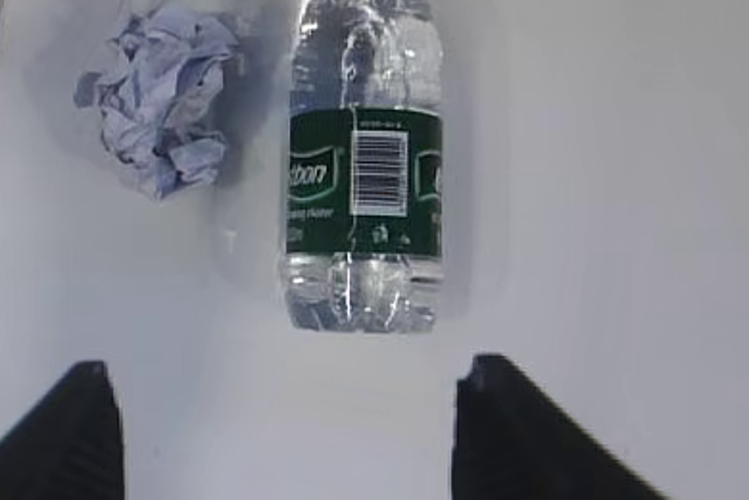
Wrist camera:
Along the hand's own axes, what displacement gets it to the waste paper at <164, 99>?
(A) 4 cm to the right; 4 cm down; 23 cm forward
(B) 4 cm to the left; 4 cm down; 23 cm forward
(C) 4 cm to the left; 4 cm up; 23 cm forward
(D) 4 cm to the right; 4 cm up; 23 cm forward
B
